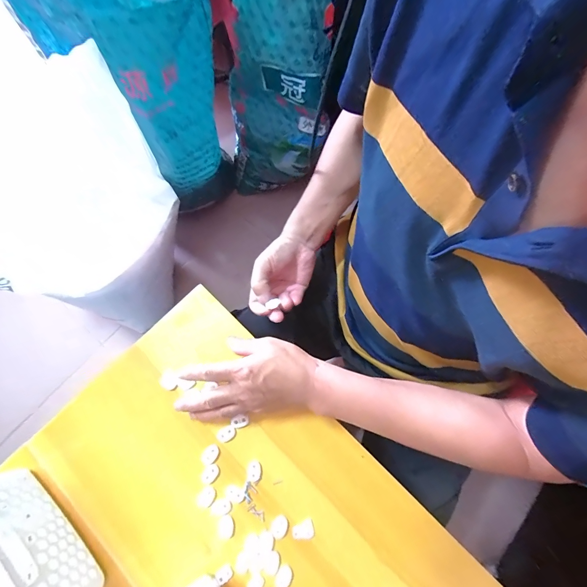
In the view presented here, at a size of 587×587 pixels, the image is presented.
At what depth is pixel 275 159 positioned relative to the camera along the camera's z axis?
856 mm

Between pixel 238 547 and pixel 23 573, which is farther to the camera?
pixel 238 547

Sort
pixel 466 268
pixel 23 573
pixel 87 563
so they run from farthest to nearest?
pixel 87 563 → pixel 23 573 → pixel 466 268

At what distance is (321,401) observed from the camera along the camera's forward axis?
0.344 meters

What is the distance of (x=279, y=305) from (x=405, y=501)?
0.290 metres

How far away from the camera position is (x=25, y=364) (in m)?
1.156

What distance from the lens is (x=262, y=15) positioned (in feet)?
1.861

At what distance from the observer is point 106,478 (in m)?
0.400

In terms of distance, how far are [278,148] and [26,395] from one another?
4.260 ft

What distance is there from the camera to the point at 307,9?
56.3 centimetres

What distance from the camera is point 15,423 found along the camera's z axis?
3.657ft

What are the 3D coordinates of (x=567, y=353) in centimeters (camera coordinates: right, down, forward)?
(17.7, 3.8, 19.4)

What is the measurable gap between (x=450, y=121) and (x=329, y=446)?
1.215 ft

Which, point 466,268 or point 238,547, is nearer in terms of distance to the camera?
point 466,268

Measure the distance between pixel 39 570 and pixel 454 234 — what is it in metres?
0.486

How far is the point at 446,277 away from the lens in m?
0.256

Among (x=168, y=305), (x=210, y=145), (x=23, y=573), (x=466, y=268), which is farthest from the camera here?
(x=168, y=305)

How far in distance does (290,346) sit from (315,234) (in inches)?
6.56

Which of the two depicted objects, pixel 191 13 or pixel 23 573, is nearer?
pixel 23 573

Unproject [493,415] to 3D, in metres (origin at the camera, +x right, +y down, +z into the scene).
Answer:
(0.202, 0.123, 0.304)

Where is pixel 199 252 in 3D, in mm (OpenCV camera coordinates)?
(-312, -136, 1002)

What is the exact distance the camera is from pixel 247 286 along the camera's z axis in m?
1.130

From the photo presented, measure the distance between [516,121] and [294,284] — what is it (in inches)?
12.82
